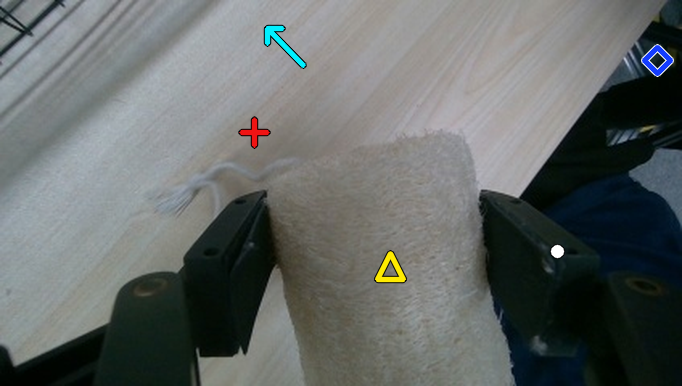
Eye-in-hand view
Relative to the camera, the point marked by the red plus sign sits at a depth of 147 millimetres.
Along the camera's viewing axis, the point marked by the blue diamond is 1116 millimetres out.
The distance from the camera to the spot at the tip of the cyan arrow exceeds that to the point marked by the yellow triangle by 69 millimetres.
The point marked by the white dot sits 61 millimetres from the camera.
